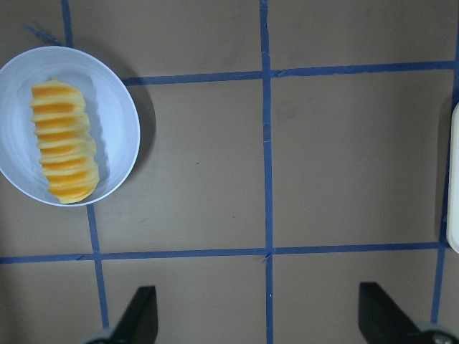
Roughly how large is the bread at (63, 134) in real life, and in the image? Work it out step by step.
Real span ≈ 15.1 cm
Endpoints: (53, 78), (76, 201)
Apparent span = √((76 - 53)² + (201 - 78)²) = 125 px
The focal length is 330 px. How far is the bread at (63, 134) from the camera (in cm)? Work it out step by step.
Distance from the camera = focal length × real span / apparent span = 330 × 15.1 / 125 = 39.9 cm
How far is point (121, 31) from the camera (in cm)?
41.2
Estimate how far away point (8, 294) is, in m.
0.493
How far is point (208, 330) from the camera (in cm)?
49.6
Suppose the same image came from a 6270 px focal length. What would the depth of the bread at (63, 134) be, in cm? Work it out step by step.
Distance from the camera = focal length × real span / apparent span = 6270 × 15.1 / 125 = 757.4 cm
